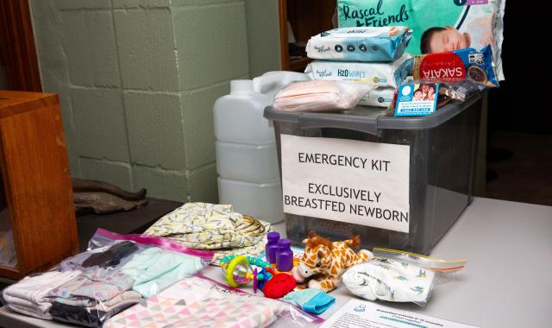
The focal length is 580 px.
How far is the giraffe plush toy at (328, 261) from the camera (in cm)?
117.9
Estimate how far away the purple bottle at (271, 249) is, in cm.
129.5
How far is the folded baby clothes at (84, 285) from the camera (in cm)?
115.1
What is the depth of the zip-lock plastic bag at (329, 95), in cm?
127.7
